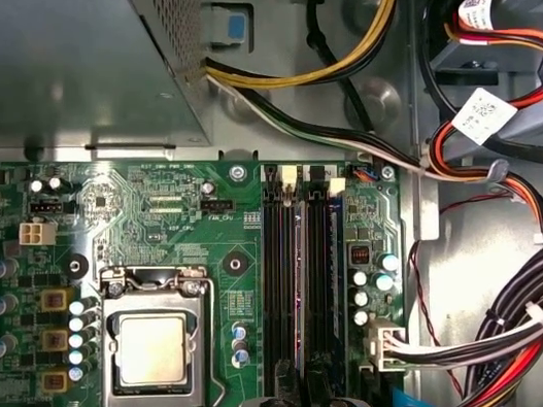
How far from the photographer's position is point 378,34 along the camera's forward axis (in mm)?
150

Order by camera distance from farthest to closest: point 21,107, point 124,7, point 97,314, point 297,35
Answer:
point 297,35
point 97,314
point 21,107
point 124,7

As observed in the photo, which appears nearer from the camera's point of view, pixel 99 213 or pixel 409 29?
pixel 99 213

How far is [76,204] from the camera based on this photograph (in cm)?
19.3

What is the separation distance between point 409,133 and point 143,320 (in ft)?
0.525

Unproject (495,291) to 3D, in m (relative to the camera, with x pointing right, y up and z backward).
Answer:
(0.120, -0.047, -0.214)

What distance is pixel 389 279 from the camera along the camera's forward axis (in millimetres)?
188

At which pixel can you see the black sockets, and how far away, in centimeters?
(279, 264), 18.5 centimeters

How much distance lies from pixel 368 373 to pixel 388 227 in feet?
0.225

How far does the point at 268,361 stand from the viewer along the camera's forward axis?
185mm

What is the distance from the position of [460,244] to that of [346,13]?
13.6 centimetres

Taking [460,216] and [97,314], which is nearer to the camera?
[97,314]

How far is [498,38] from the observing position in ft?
0.462

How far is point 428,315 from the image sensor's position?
0.189m

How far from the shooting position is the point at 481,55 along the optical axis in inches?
7.48

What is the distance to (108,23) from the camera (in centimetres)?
8.5

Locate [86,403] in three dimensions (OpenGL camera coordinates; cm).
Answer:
(-8.6, -9.3, -18.6)

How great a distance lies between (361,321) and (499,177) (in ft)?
0.282
